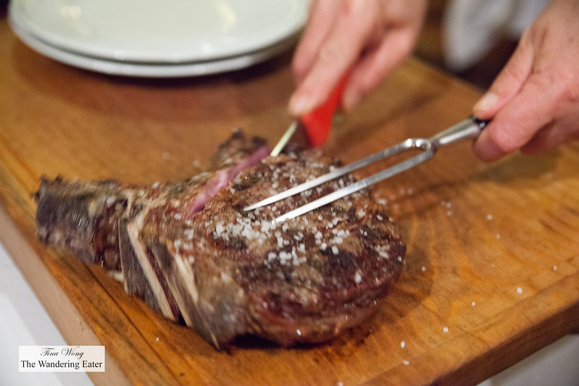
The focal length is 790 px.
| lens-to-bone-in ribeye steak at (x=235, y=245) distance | 0.528 metres |
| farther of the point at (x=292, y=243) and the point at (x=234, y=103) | The point at (x=234, y=103) |
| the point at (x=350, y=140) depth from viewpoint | 0.729 metres |
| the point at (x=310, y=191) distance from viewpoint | 0.578 metres |
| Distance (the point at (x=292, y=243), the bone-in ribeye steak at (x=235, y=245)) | 0.038 metres |
